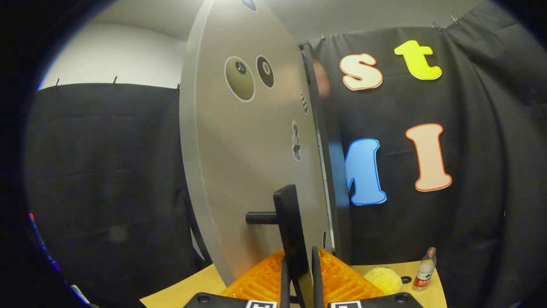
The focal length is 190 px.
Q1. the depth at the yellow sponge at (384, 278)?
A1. 41.8 centimetres

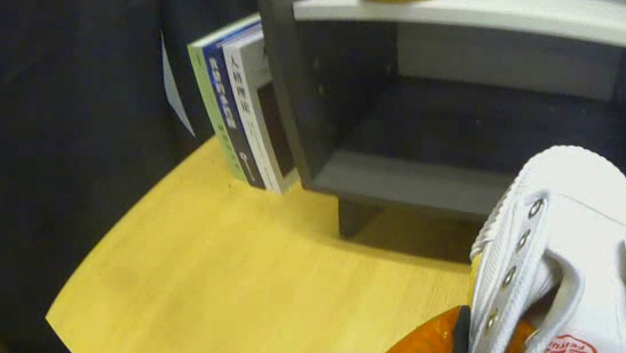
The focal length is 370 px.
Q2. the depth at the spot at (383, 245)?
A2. 44.8 centimetres

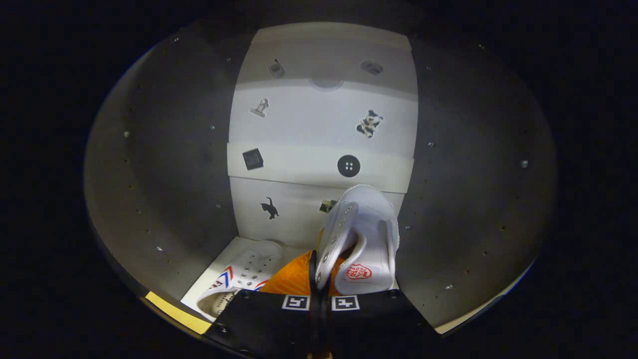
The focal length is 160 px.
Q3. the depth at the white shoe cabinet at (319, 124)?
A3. 24.6 centimetres

